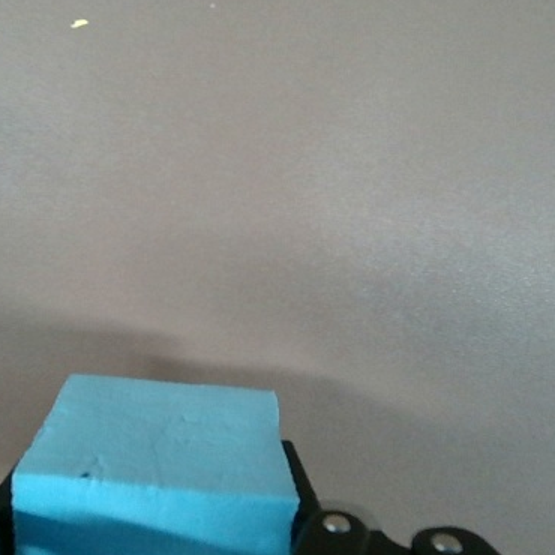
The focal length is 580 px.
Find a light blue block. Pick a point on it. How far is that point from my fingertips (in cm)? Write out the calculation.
Where the fingertips would meet: pixel (163, 485), depth ≈ 16.4 cm
Light blue block: pixel (156, 500), depth ≈ 11.8 cm
Ahead = object depth - fingertip depth = 11.8 - 16.4 = -4.6 cm
Right of the fingertips ≈ 0.2 cm
Down from the fingertips ≈ -1.4 cm
Straight-line distance = √(ahead² + right² + down²) = √((-4.6)² + 0.2² + (-1.4)²) = 4.8 cm
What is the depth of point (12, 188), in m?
0.217
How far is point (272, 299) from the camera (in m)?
0.225
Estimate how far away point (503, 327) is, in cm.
23.0
